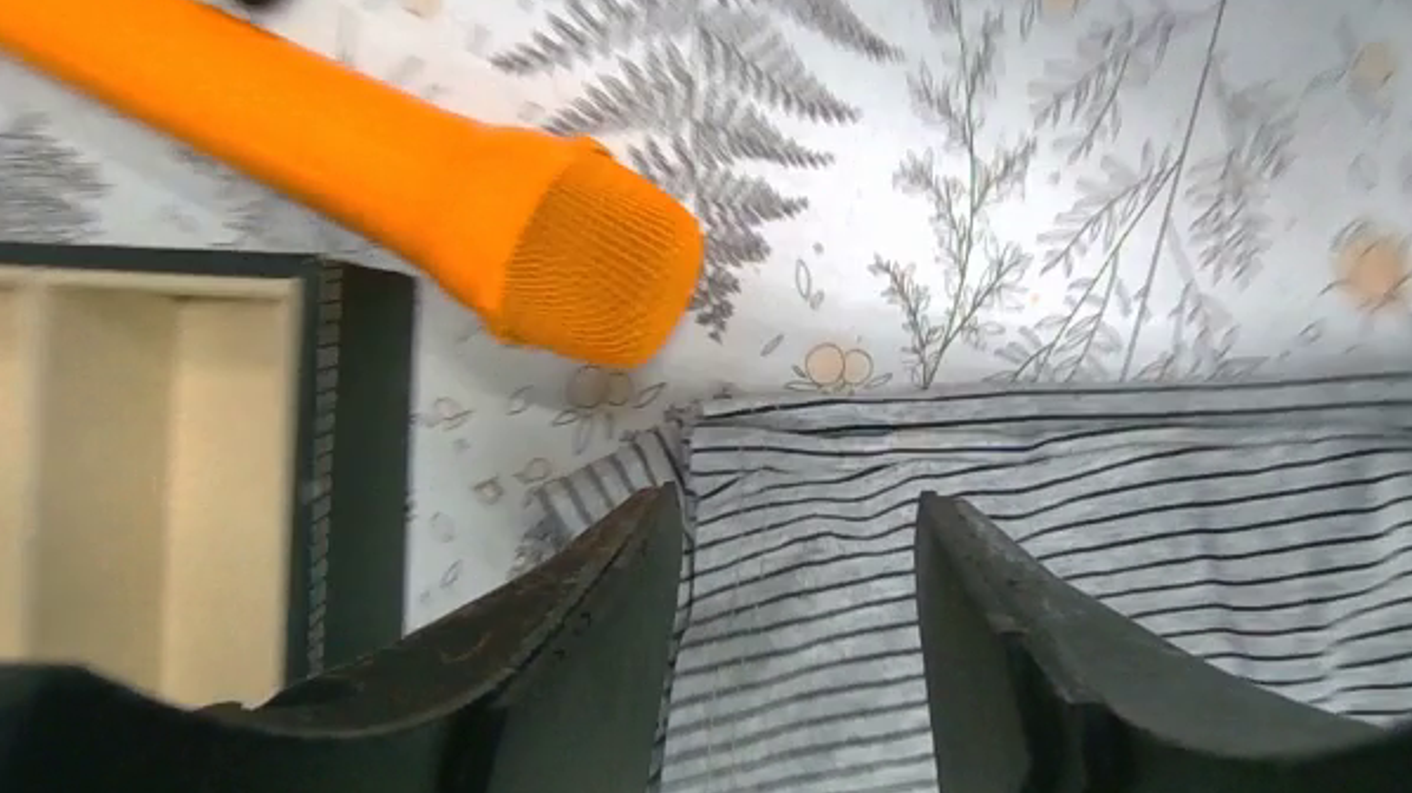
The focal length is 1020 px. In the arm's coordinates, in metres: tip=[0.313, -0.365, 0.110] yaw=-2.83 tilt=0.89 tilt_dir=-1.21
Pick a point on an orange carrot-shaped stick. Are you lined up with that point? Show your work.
Orange carrot-shaped stick: at (270, 112)
Where the gripper would land, going straight down: (818, 474)
Offset right in the image ≈ -0.121 m
Offset up in the image ≈ 0.082 m
Image right, in the arm's axes = (cos(yaw), sin(yaw)) = (cos(-2.83), sin(-2.83)) = (-0.952, -0.307)
Image up, in the arm's axes = (-sin(yaw), cos(yaw)) = (0.307, -0.952)
Move = offset right * image right + offset up * image up = -0.121 * (-0.952, -0.307) + 0.082 * (0.307, -0.952) = (0.140, -0.041) m
New position = tip + move = (0.313, -0.365) + (0.140, -0.041) = (0.453, -0.406) m
Length of the move = sqrt(0.140^2 + (-0.041)^2) = 0.146 m
Lined up (within 0.02 m)? 0.146 >= 0.02, so no
